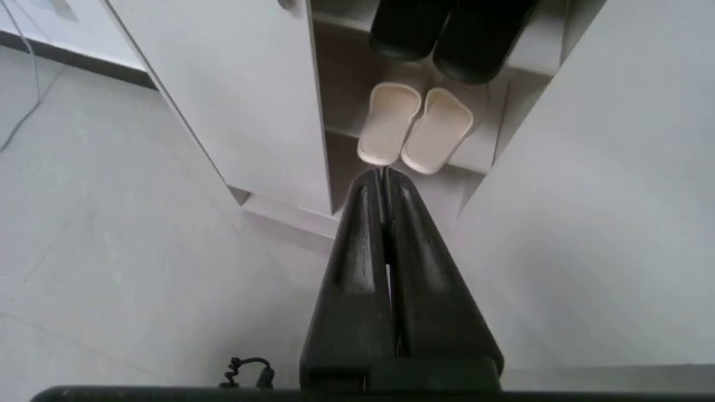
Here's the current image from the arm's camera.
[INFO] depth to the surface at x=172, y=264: 100.9 cm
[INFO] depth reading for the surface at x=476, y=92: 71.6 cm
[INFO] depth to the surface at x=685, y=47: 26.5 cm
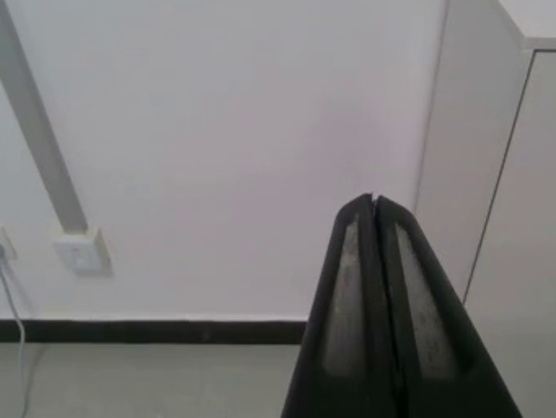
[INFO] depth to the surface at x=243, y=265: 111.3 cm
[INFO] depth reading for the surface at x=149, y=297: 119.7 cm
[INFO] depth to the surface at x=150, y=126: 91.6 cm
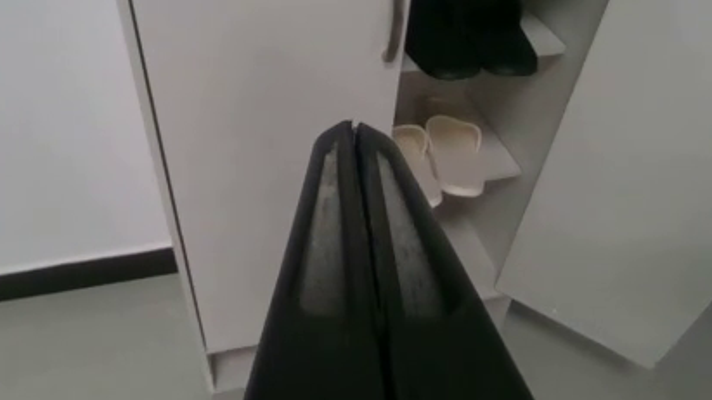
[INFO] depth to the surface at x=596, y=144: 81.0 cm
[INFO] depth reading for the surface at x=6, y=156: 93.0 cm
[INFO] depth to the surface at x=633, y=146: 78.3 cm
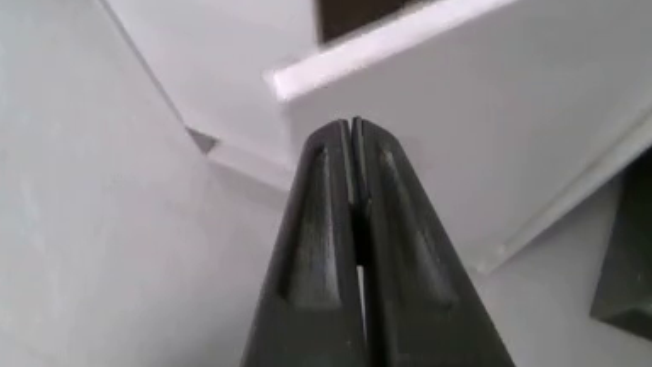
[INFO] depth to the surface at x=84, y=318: 106.5 cm
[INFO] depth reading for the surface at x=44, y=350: 105.1 cm
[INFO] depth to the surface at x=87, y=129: 116.8 cm
